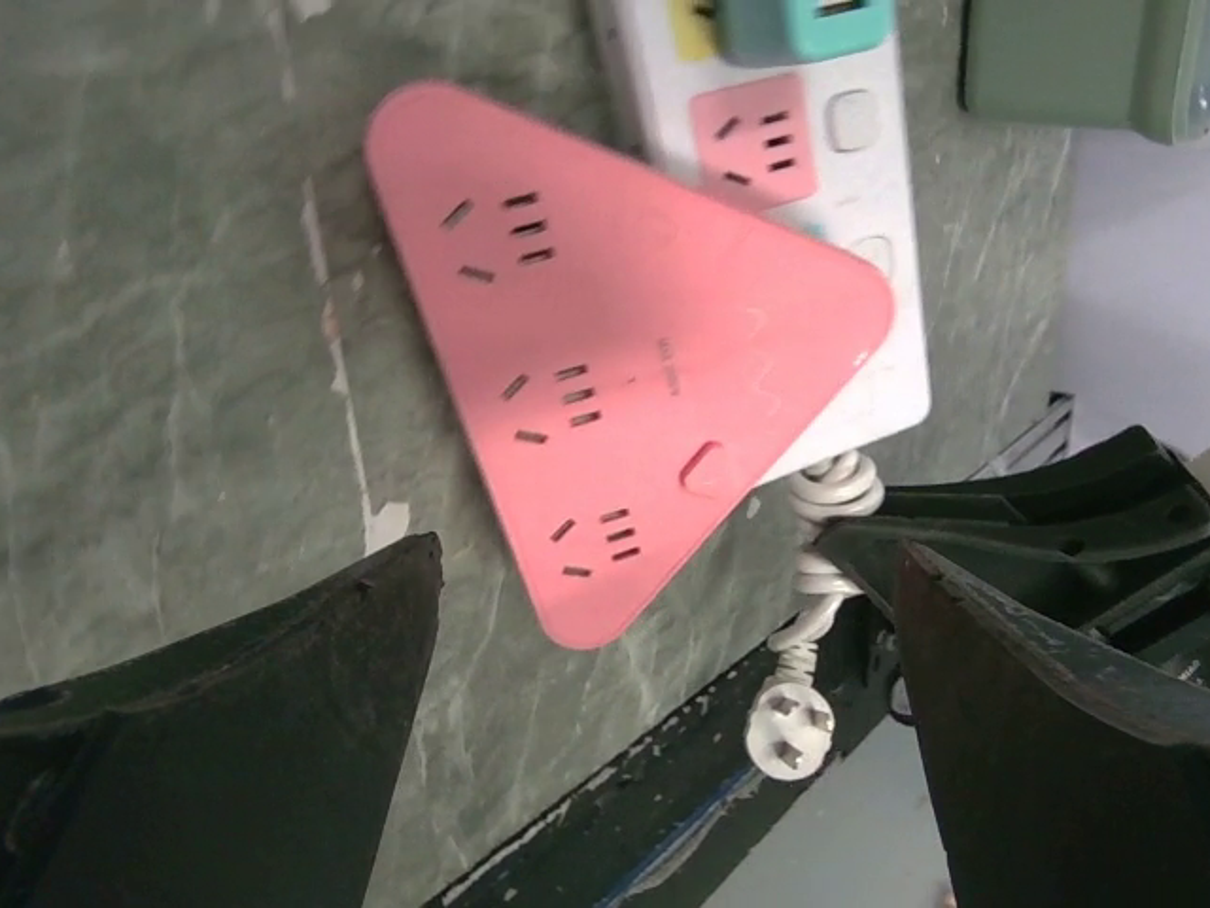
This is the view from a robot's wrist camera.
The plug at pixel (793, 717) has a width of 3.0 cm.
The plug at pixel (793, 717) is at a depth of 27.7 cm.
